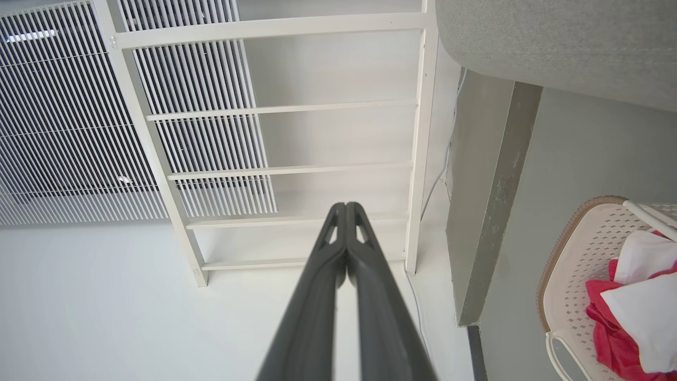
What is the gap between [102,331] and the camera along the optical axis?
989 mm

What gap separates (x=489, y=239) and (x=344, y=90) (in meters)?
0.710

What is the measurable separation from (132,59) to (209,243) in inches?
27.94

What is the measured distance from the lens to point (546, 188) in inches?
24.02

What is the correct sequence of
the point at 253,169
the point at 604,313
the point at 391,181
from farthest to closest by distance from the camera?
the point at 391,181
the point at 253,169
the point at 604,313

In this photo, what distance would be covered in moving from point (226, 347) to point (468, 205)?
1.038 metres

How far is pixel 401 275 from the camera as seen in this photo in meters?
1.014

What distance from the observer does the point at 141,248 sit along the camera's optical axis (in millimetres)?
1120

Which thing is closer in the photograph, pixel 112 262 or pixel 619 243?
pixel 619 243

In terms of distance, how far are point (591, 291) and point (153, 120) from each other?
113.2 centimetres

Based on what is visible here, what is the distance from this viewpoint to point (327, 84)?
37.78 inches

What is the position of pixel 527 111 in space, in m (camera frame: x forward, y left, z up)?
(0.627, -0.454, 0.183)

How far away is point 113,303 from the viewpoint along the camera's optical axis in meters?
1.033

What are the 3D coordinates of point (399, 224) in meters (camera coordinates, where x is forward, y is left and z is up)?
(1.089, -0.240, -0.158)

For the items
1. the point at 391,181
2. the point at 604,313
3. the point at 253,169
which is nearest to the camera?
the point at 604,313

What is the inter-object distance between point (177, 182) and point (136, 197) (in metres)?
0.389

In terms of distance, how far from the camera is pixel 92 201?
1097 mm

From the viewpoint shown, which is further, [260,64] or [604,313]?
[260,64]

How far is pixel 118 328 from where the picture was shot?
3.263 ft

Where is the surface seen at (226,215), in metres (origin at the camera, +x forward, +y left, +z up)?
(0.975, 0.439, -0.111)

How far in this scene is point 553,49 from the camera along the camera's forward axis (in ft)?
0.640

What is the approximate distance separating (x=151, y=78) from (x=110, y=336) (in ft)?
3.397
